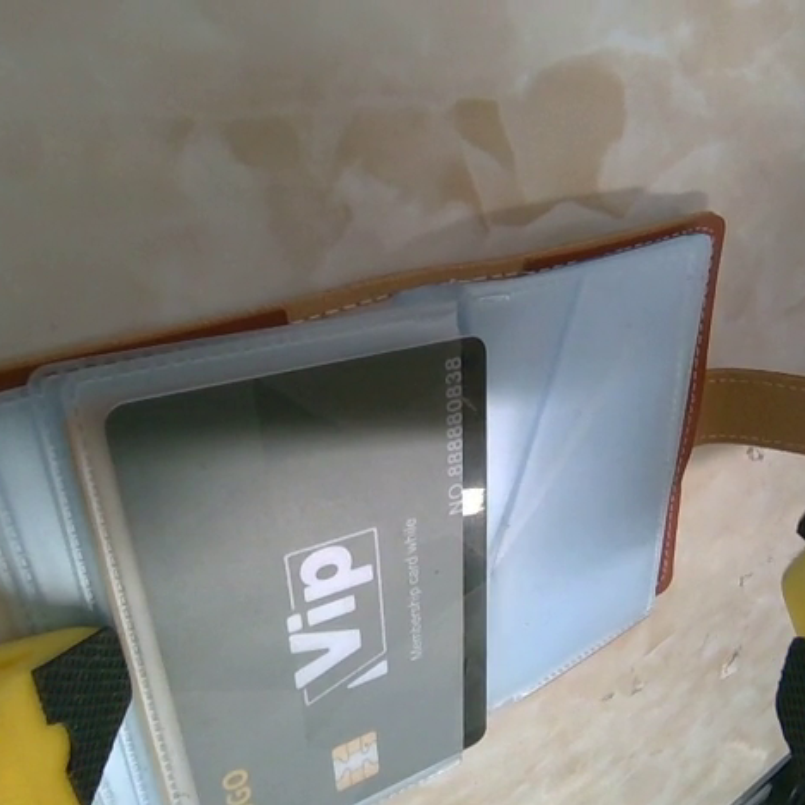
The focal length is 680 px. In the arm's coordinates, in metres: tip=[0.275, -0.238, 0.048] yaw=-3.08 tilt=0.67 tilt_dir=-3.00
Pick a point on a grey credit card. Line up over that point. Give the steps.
Grey credit card: pixel (305, 506)
Spot straight below the gripper: (362, 584)
Offset right in the picture ≈ -0.009 m
Offset up in the picture ≈ 0.017 m
Picture right, in the arm's axes = (cos(yaw), sin(yaw)) = (cos(-3.08), sin(-3.08)) = (-0.998, -0.062)
Picture up, in the arm's axes = (-sin(yaw), cos(yaw)) = (0.062, -0.998)
Move = offset right × picture right + offset up × picture up = -0.009 × (-0.998, -0.062) + 0.017 × (0.062, -0.998) = (0.010, -0.016) m
Target = tip + move = (0.275, -0.238) + (0.010, -0.016) = (0.285, -0.254) m
Distance to move = √(0.010² + (-0.016)²) = 0.019 m
Lined up to begin with (within 0.02 m)? 0.019 < 0.02, so yes
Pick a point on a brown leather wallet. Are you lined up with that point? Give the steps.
Brown leather wallet: pixel (797, 413)
Spot straight below the gripper: (362, 584)
Offset right in the picture ≈ 0.117 m
Offset up in the picture ≈ 0.005 m
Picture right, in the arm's axes = (cos(yaw), sin(yaw)) = (cos(-3.08), sin(-3.08)) = (-0.998, -0.062)
Picture up, in the arm's axes = (-sin(yaw), cos(yaw)) = (0.062, -0.998)
Move = offset right × picture right + offset up × picture up = 0.117 × (-0.998, -0.062) + 0.005 × (0.062, -0.998) = (-0.116, -0.012) m
Target = tip + move = (0.275, -0.238) + (-0.116, -0.012) = (0.159, -0.250) m
Distance to move = √((-0.116)² + (-0.012)²) = 0.117 m
Lined up (within 0.02 m)? 0.117 ≥ 0.02, so no
